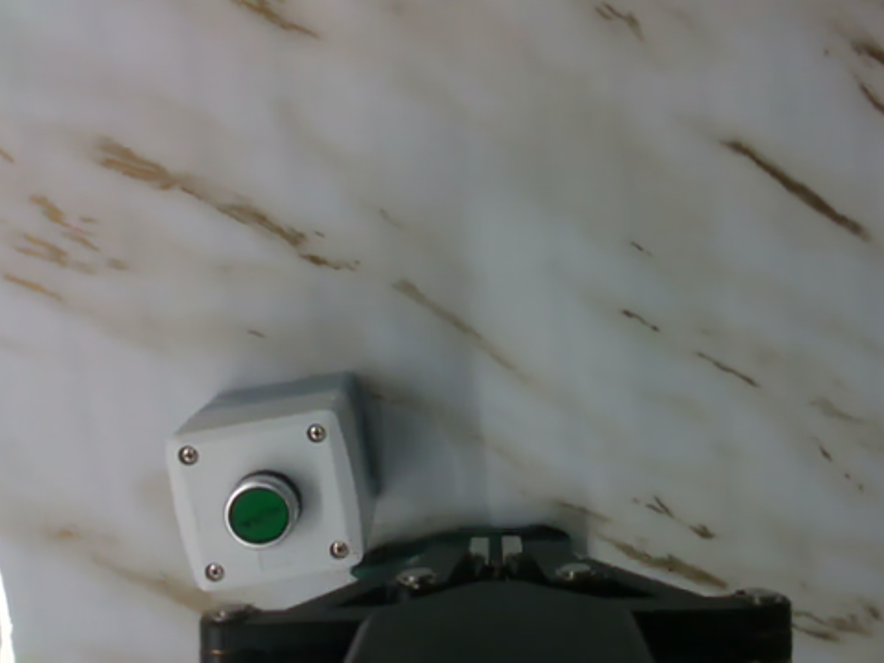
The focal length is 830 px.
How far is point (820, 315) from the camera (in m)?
0.413
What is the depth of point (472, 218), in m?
0.391
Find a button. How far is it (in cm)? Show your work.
Pixel: (262, 509)
Opposite edges: (234, 538), (289, 483)
Size in pixels = √((289 - 234)² + (538 - 483)²) = 78 px
Actual size ≈ 2.9 cm
Depth = focal length × actual size / size in pixels = 830 × 2.9 / 78 = 30.9 cm
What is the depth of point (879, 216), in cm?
40.7
